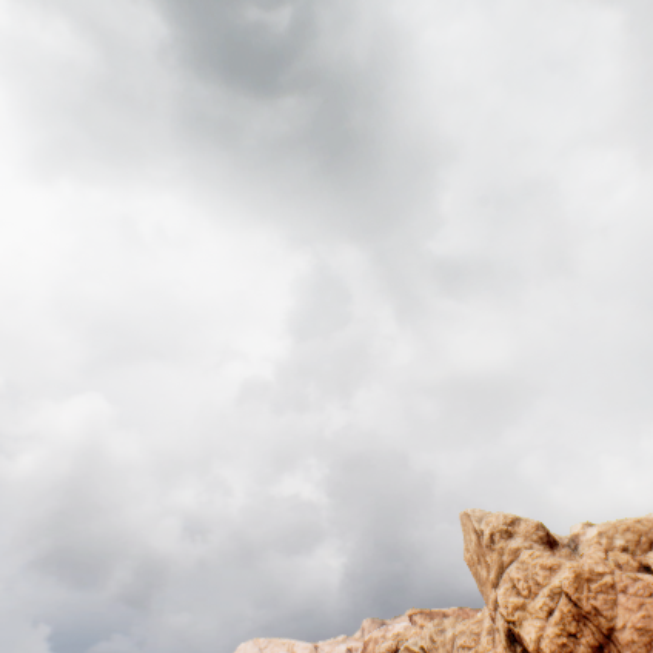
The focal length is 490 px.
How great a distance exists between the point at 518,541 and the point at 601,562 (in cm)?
1016

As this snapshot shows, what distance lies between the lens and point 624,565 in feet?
195

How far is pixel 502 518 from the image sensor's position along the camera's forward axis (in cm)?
6784

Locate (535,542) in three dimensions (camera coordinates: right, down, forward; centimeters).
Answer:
(2859, 2881, 6469)

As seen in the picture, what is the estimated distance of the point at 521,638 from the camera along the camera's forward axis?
53.8 meters

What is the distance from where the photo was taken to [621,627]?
48938 millimetres

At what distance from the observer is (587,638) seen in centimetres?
4990

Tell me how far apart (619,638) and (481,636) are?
1162 inches

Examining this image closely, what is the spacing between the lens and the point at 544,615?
53.4 m

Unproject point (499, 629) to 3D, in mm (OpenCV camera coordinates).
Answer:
(21138, 35660, 57994)

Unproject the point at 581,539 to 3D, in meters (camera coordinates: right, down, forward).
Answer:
(35.75, 29.25, 66.00)

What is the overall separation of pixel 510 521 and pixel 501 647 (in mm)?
18511

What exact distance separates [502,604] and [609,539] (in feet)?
61.8

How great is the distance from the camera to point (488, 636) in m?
72.8

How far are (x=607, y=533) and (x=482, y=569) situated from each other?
18.1 m

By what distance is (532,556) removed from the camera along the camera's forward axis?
59595mm

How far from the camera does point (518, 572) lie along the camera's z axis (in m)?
58.9

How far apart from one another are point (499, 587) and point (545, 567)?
7.19m
